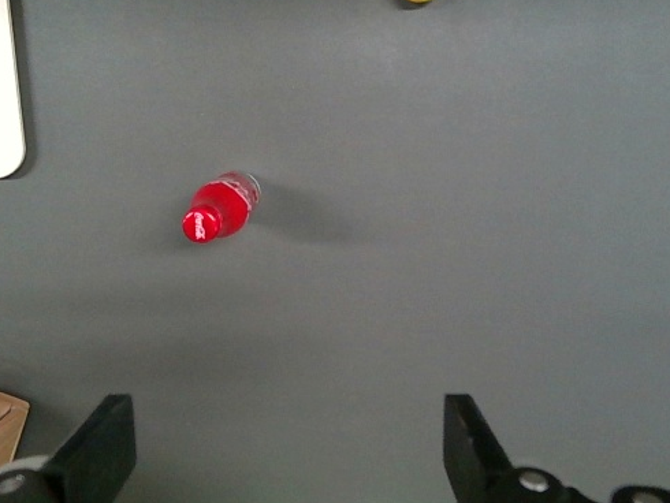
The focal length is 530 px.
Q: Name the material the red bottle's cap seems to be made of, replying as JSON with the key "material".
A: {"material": "plastic"}
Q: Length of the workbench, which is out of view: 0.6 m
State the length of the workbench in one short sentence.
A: The workbench is 0.6 m long.
Q: Work out how far the red bottle seen at (218, 209) is from pixel (518, 360).
A: 0.420 metres
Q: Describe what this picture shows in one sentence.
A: A small red bottle lies on a plain grey surface, with two black gripper fingers at the bottom and parts of a few other objects at the edges.
Q: In this picture, how far from the camera is pixel (194, 183)?
A: 0.579 metres
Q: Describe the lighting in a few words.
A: Fairly dim, with soft shadows
Q: What's the z-distance of the red bottle seen at (218, 209) from the camera?
A: 0.425 metres
